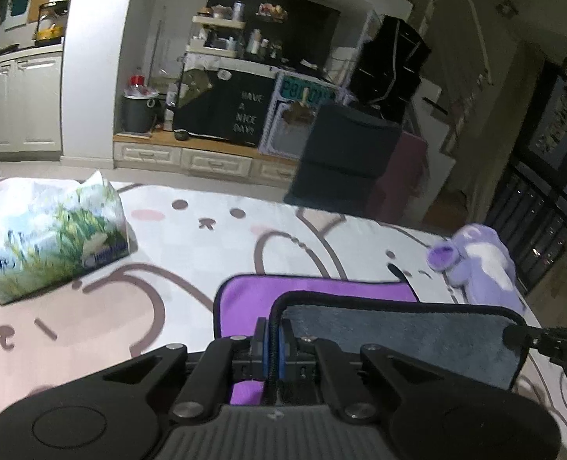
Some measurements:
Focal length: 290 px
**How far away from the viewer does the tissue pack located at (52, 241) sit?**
The tissue pack located at (52, 241) sits about 0.218 m away.

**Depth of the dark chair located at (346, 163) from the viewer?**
Close to 1.140 m.

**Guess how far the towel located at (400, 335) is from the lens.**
0.193 m or so.

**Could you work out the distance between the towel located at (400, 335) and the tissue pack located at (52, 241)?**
Approximately 0.318 m.

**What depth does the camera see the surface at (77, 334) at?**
It's about 0.213 m away.

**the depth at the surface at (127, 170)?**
Its depth is about 1.835 m.

